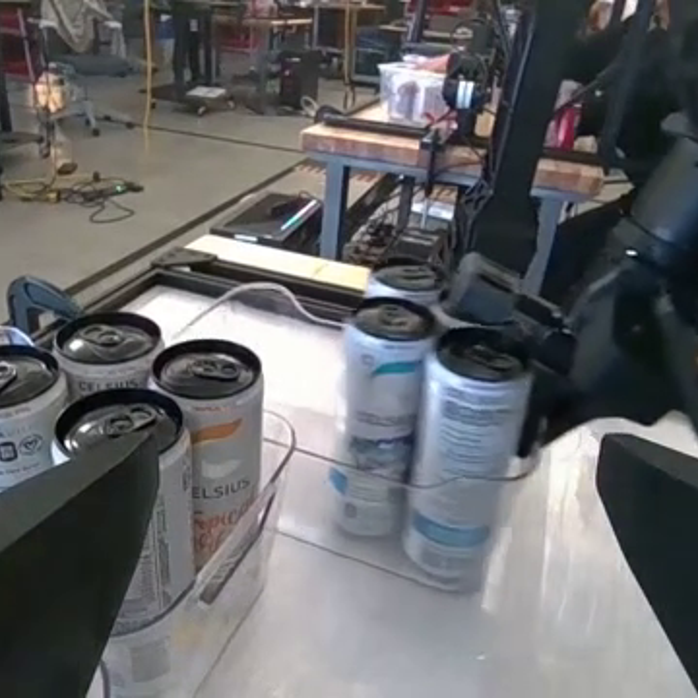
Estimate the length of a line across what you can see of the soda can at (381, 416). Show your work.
True size ≈ 4.3 cm
Edge pixels: (345, 410), (416, 423)
Size in the image = √((416 − 345)² + (423 − 410)²) = 72 px
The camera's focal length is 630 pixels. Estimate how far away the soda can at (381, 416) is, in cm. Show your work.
Distance = focal length × true size ÷ size in the image = 630 × 4.3 ÷ 72 = 37.6 cm
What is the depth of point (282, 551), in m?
0.42
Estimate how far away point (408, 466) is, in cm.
39.7
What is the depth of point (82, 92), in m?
4.80
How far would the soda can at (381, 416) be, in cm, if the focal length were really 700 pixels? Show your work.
Distance = focal length × true size ÷ size in the image = 700 × 4.3 ÷ 72 = 41.8 cm
